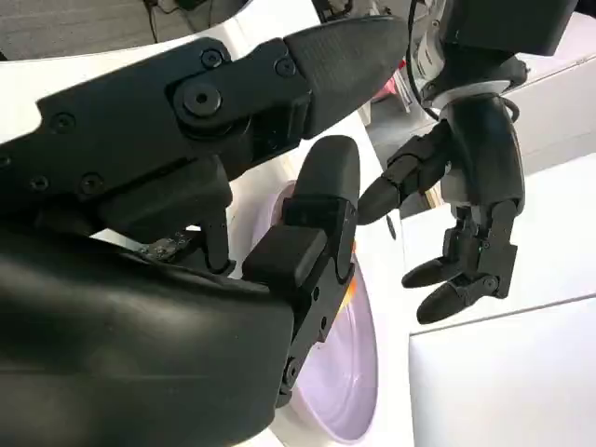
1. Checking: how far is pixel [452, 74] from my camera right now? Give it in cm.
22.3 cm
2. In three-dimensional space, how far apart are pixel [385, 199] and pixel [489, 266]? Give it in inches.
3.2 in
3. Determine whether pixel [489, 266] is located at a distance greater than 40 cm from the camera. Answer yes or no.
No
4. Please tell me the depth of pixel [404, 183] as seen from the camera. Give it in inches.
10.0 in
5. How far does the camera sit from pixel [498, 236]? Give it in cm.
23.2 cm
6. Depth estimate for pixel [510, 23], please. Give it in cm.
18.2 cm
